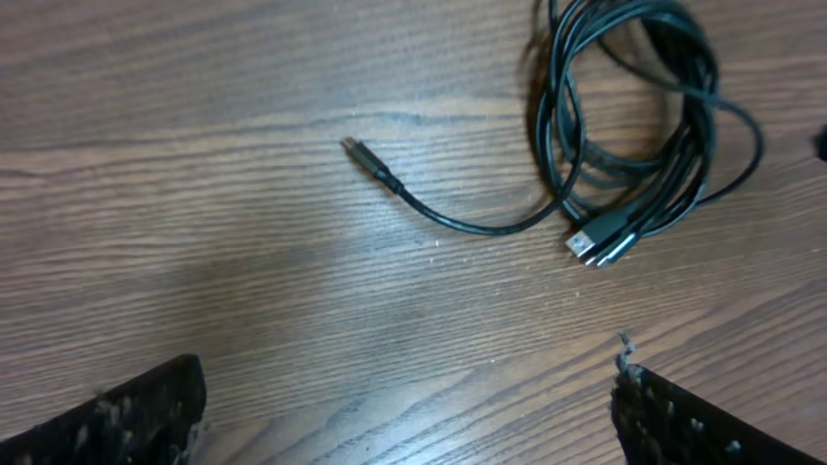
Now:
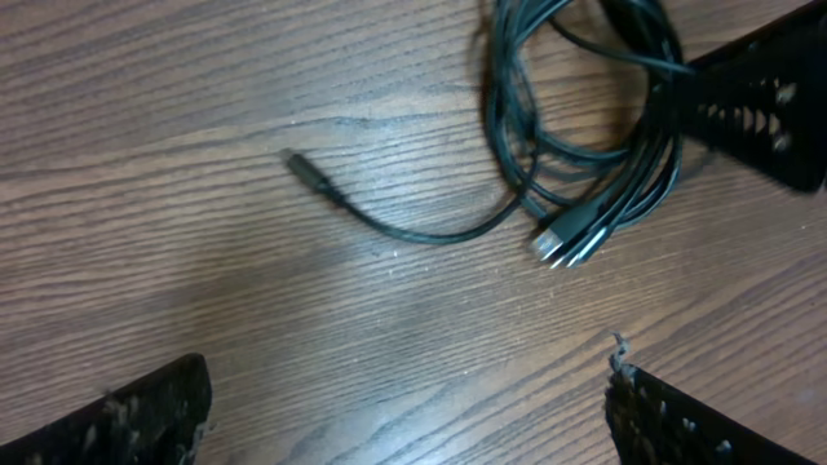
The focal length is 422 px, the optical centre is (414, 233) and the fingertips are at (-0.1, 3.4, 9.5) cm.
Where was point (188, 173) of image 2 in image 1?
[253, 153]
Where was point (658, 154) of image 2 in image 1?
[686, 170]
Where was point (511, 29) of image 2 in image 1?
[565, 44]
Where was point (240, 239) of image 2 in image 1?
[297, 218]
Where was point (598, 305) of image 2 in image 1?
[620, 308]
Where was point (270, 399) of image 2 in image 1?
[304, 372]
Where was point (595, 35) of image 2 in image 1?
[634, 56]
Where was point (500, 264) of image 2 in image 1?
[532, 261]
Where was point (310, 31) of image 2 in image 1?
[376, 32]
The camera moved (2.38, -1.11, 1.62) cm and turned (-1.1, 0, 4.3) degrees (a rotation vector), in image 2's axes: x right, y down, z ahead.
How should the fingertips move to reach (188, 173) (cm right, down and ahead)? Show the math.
In image 1: (253, 153)
Lens distortion: small
Corrected for the turn = (253, 153) rotated by (1.1, 0, -4.3) degrees = (247, 157)
Disparity in x = 247 - 188 = 59 px
Pixels from centre = 247 - 414 = -167 px
Depth = (focal length * move right - pixels from centre * move ahead) / disparity = (422 * 2.38 - (-167) * 1.62) / 59 = (1004.36 - (-270.54)) / 59 = 1274.9 / 59 = 21.6 cm
Right of the camera ≈ -11.8 cm
Down from the camera ≈ -3.1 cm
Offset = (right, down, depth) - fingertips = (-11.8, -3.1, 21.6) - (-0.1, 3.4, 9.5) = (-11.7, -6.5, 12.1) cm
Would closing now pinch that exact spot? no
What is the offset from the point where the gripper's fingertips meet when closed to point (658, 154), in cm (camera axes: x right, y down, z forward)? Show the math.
In image 1: (686, 170)
Lens distortion: small
Corrected for the turn = (686, 170) rotated by (1.1, 0, -4.3) degrees = (681, 141)
Disparity in x = 681 - 658 = 23 px
Pixels from centre = 681 - 414 = 267 px
Depth = (focal length * move right - pixels from centre * move ahead) / disparity = (422 * 2.38 - 267 * 1.62) / 23 = (1004.36 - 432.54) / 23 = 571.82 / 23 = 24.9 cm
Right of the camera = (x - centre x) * depth / focal length = (658 - 414) * 24.9 / 422 = 14.4 cm
Down from the camera = (y - centre y) * depth / focal length = (154 - 233) * 24.9 / 422 = -4.7 cm
Offset = (right, down, depth) - fingertips = (14.4, -4.7, 24.9) - (-0.1, 3.4, 9.5) = (14.5, -8.1, 15.4) cm
Would closing now pinch that exact spot? no
